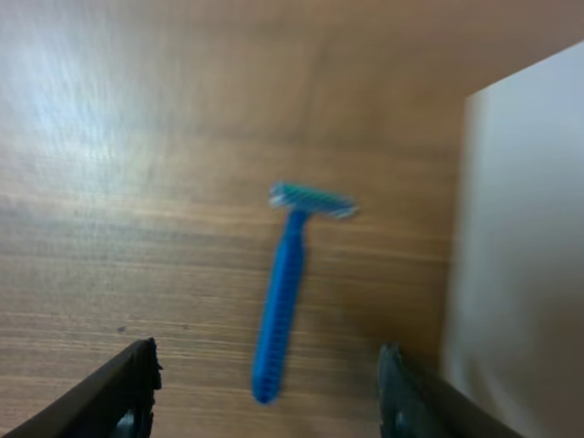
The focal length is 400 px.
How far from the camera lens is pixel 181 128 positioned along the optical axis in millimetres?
197

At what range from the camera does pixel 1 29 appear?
0.189 m

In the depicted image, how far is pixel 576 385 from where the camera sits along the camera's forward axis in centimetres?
12.5

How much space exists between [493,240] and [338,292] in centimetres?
7.6

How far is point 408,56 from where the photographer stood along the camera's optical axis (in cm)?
20.0

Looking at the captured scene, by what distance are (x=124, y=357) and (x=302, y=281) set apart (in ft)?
0.430

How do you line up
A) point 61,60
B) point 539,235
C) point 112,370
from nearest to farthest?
point 112,370
point 539,235
point 61,60

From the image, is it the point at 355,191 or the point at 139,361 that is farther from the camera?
the point at 355,191

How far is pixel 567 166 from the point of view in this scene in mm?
136

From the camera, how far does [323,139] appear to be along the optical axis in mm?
201

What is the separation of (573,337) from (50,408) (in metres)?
0.144

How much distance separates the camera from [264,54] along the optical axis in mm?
196

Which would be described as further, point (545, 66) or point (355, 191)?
point (355, 191)

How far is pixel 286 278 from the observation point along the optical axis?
0.198 meters

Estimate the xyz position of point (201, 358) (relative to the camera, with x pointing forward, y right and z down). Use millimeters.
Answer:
(206, -48, 74)

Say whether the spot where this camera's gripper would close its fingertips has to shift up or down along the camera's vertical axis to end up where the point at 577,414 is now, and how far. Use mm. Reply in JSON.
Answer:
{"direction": "down", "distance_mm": 25}

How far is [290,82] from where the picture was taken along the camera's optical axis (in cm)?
19.8

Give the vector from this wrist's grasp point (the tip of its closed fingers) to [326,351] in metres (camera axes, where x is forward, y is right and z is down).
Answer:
(0.115, 0.024, 0.036)

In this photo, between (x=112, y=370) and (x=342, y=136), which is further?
(x=342, y=136)

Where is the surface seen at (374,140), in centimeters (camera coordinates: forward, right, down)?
(20.2, 4.1, -4.0)

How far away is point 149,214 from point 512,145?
171mm

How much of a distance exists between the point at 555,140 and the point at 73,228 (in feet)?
0.706

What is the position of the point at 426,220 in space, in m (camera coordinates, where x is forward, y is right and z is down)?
(0.207, 0.069, 0.001)

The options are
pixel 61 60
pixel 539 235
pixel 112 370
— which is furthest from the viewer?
pixel 61 60

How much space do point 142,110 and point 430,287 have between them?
0.569 ft

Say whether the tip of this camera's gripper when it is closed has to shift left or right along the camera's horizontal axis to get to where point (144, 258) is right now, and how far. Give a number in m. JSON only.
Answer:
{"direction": "left", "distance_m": 0.070}

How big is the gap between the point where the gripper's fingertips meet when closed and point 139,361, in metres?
0.030
